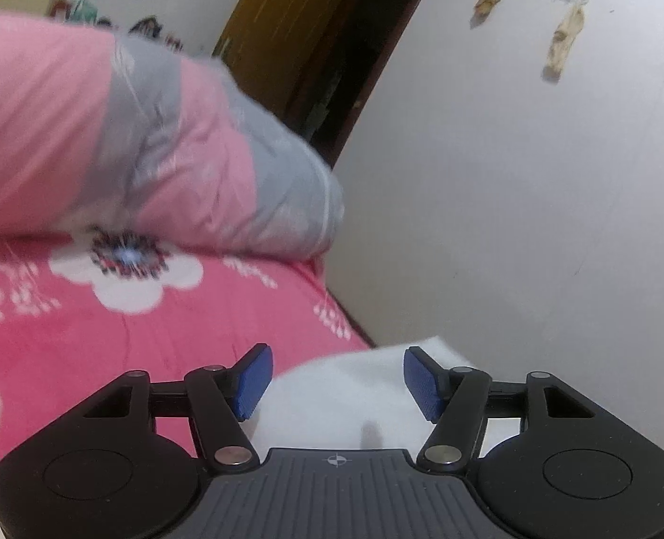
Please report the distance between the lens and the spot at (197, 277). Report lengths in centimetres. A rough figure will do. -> Somewhere near 47 centimetres.
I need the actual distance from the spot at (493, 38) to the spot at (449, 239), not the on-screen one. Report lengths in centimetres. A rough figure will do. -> About 86 centimetres.
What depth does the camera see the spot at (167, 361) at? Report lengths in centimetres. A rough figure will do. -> I'd say 32 centimetres.
